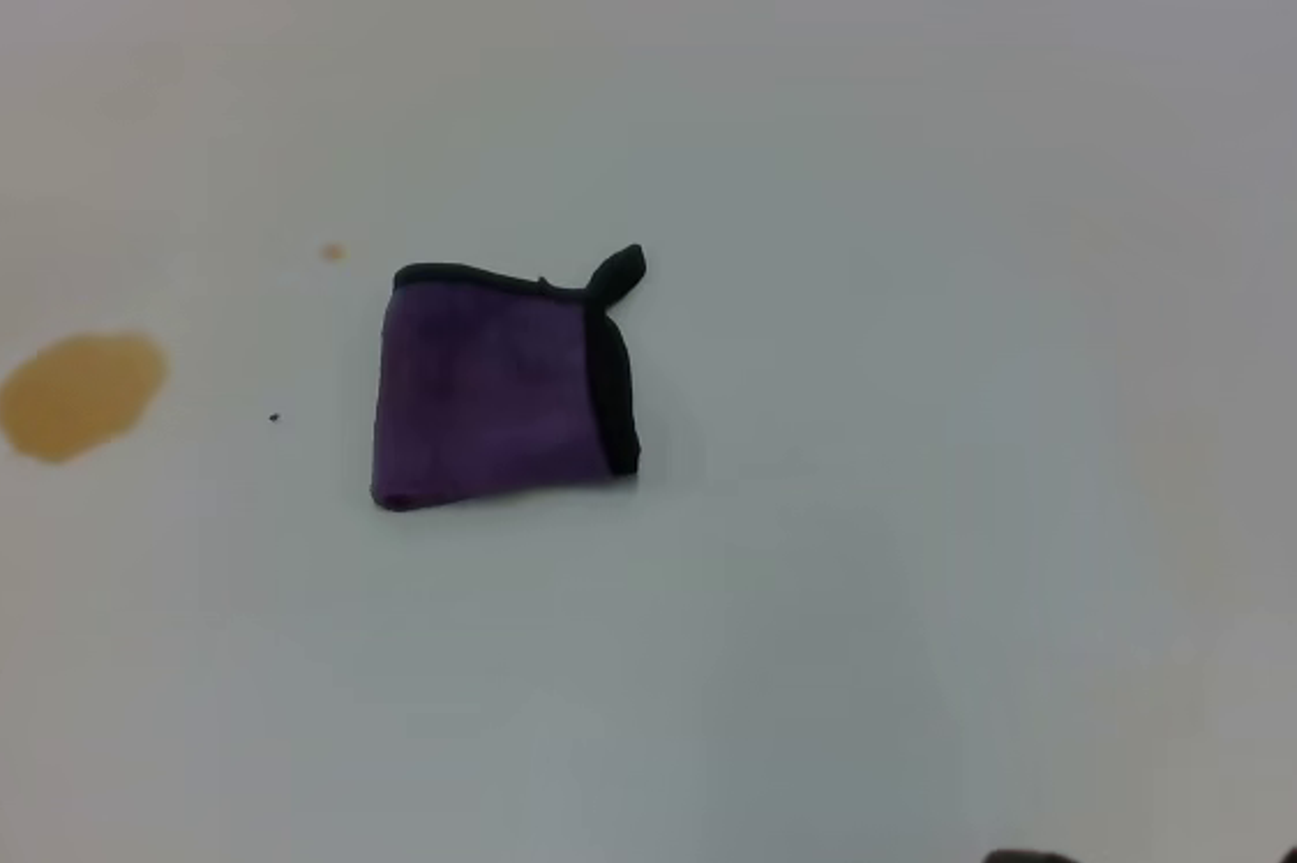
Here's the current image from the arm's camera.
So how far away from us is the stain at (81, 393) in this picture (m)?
0.591

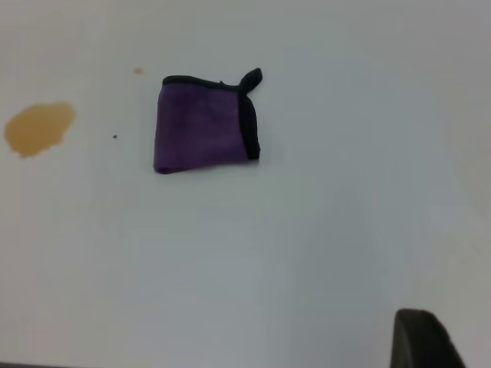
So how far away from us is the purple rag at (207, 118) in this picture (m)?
0.577

